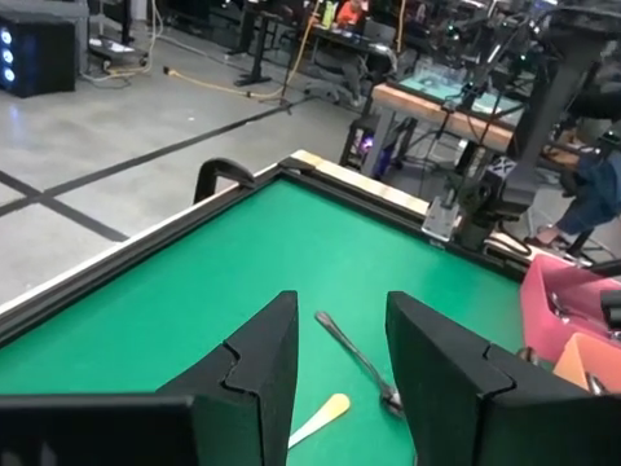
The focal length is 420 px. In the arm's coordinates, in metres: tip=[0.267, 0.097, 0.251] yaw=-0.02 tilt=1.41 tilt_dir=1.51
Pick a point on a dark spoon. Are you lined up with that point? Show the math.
Dark spoon: pixel (387, 401)
Going straight down, the gripper lands: below the image
Gap right in the image ≈ 0.140 m
Gap up in the image ≈ 0.192 m
Image right, in the arm's axes = (cos(yaw), sin(yaw)) = (cos(-0.02), sin(-0.02)) = (1.000, -0.020)
Image up, in the arm's axes = (-sin(yaw), cos(yaw)) = (0.020, 1.000)
Move = gap right * image right + gap up * image up = 0.140 * (1.000, -0.020) + 0.192 * (0.020, 1.000) = (0.144, 0.189) m
New position = tip + move = (0.267, 0.097) + (0.144, 0.189) = (0.411, 0.286) m
Distance to move = sqrt(0.144^2 + 0.189^2) = 0.238 m
Lined up (within 0.02 m)? 0.238 >= 0.02, so no
